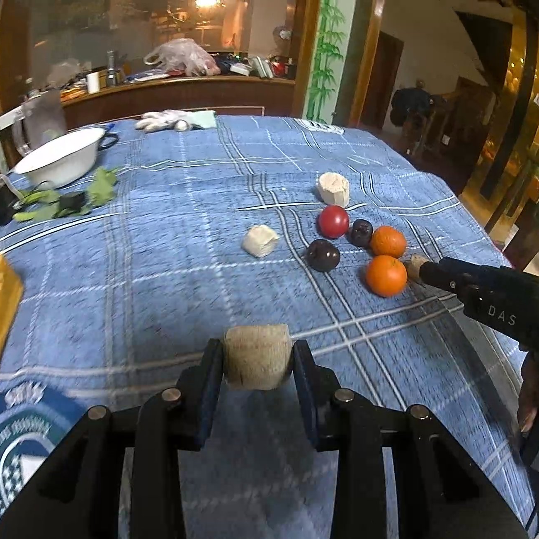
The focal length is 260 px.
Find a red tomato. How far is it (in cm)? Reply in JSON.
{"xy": [333, 221], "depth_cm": 22.1}
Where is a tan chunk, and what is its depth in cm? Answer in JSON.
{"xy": [256, 356], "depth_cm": 10.4}
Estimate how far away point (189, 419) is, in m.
0.066
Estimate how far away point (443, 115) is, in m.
1.816
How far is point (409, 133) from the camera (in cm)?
234.8
